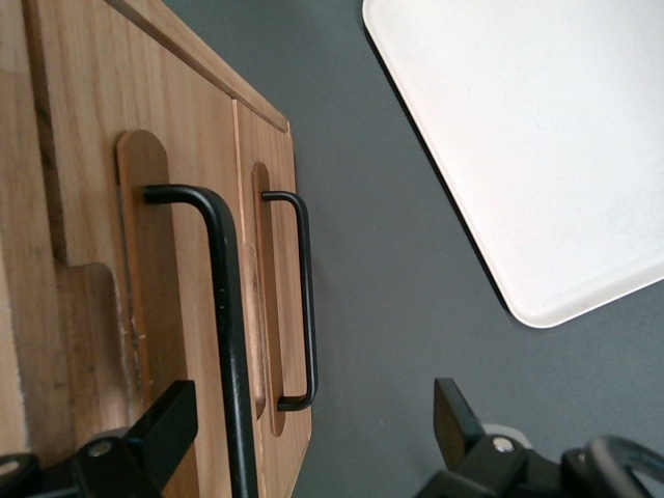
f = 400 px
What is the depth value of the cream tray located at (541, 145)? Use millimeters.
388 millimeters from the camera.
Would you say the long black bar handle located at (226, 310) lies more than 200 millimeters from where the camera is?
no
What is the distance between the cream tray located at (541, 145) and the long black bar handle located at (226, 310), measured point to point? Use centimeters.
About 36.1 centimeters.
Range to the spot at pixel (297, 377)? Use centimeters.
I'd say 38.0 centimeters.
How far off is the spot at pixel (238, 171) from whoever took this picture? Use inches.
Around 10.1 inches.
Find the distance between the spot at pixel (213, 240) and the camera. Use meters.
The depth is 0.147 meters.
